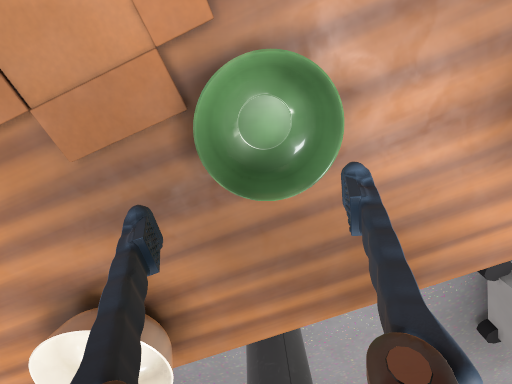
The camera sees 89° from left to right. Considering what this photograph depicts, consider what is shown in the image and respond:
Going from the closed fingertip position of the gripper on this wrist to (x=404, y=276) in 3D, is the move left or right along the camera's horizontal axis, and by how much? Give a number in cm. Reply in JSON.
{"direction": "right", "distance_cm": 5.4}

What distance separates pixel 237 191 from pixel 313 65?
10.5cm

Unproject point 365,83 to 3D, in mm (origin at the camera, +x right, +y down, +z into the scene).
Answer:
(95, -94, 225)

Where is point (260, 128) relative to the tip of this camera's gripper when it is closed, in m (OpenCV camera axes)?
(0.009, -0.064, 0.054)

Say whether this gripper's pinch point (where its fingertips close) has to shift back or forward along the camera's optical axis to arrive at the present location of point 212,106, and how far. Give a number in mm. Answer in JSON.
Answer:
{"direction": "forward", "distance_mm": 26}

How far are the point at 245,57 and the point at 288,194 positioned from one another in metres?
0.10

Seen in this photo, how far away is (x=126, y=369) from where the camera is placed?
0.09 metres

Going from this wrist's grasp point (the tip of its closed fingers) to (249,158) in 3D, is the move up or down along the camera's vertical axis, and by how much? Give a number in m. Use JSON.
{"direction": "up", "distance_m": 0.038}

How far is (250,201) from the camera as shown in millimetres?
269

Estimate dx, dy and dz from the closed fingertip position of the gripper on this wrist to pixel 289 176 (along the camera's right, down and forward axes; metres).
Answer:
(0.035, -0.022, 0.051)

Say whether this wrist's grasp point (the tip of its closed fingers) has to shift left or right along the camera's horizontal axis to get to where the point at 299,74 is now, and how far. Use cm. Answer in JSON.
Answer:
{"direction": "right", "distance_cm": 3.8}

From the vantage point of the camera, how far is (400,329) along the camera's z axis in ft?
0.23

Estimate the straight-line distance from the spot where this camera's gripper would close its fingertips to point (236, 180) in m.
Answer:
0.05

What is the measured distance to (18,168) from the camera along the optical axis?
0.793 ft

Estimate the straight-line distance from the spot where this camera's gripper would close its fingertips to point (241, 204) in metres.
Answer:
0.09

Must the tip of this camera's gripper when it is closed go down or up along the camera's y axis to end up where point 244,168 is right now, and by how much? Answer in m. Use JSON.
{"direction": "up", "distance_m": 0.029}

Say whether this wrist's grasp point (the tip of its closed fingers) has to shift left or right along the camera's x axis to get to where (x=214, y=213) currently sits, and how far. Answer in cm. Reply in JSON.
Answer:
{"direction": "left", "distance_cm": 3.8}

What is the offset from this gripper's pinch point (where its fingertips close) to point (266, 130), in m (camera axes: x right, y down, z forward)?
(0.015, -0.063, 0.055)

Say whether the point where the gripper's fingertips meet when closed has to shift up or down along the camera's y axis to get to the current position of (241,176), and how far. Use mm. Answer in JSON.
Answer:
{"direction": "up", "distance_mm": 22}

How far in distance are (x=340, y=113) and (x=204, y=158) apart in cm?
10.4
